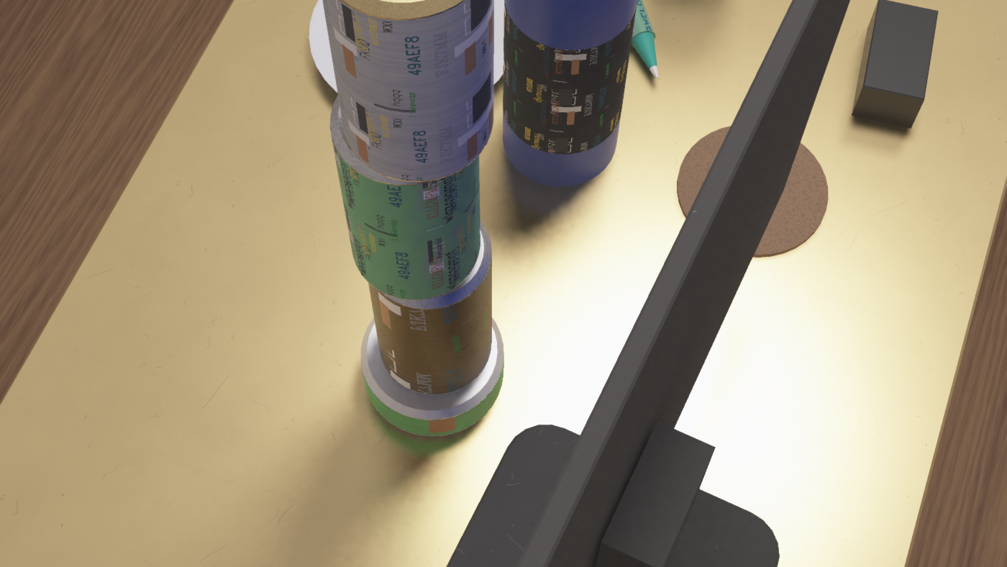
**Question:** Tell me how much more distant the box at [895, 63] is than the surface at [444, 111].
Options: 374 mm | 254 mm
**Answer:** 374 mm

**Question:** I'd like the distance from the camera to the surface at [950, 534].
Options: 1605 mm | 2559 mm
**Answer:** 1605 mm

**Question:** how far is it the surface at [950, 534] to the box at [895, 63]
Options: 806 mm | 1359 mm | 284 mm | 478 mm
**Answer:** 806 mm

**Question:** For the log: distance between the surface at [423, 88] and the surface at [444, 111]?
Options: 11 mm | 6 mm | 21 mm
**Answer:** 21 mm

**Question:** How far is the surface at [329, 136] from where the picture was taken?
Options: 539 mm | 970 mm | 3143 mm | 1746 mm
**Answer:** 970 mm

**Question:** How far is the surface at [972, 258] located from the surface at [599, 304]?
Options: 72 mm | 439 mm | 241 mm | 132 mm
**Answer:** 241 mm

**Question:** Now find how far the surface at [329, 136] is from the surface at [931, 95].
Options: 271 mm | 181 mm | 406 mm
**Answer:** 406 mm

